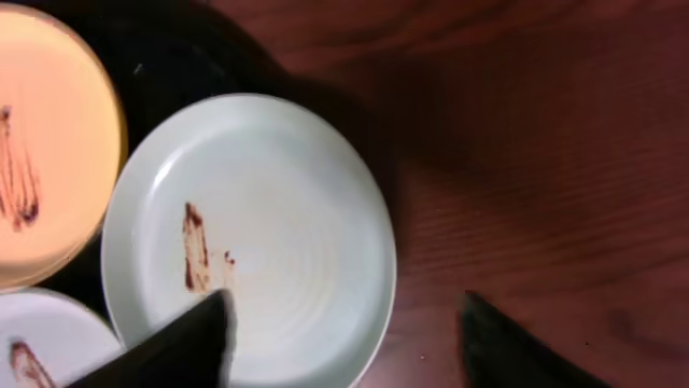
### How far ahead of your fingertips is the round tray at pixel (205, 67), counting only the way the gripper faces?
About 18 centimeters.

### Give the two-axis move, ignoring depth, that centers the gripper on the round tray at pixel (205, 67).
Left 9 centimeters, up 5 centimeters.

